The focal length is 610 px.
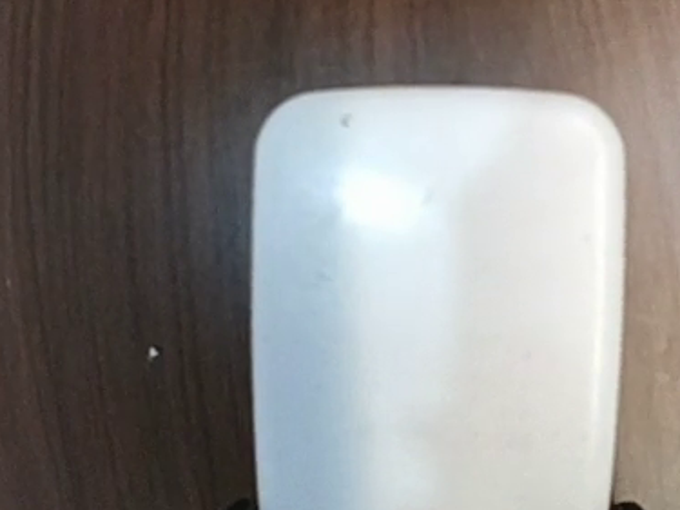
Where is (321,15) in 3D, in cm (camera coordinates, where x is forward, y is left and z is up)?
(10.4, 0.4, 4.3)

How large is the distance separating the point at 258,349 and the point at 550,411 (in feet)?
0.139

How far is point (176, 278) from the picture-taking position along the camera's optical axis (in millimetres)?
111

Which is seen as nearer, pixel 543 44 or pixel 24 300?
pixel 543 44

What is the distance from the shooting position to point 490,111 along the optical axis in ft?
0.261

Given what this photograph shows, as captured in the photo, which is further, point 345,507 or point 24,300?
point 24,300

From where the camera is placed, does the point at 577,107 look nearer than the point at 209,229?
Yes

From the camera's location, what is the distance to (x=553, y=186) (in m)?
0.078

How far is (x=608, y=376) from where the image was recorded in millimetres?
78

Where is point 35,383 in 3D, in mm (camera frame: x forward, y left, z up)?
(119, 66, -28)

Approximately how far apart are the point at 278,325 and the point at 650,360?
0.062 m

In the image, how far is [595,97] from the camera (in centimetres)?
9.4

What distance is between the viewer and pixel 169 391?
112mm

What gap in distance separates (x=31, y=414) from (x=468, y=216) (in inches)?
3.99

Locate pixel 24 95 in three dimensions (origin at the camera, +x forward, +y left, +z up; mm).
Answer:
(118, 69, 33)

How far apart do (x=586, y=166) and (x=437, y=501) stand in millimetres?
52

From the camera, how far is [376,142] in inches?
3.26

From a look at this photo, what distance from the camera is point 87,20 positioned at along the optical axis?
0.114 meters

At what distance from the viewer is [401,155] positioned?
0.270ft

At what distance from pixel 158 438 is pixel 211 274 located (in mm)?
34
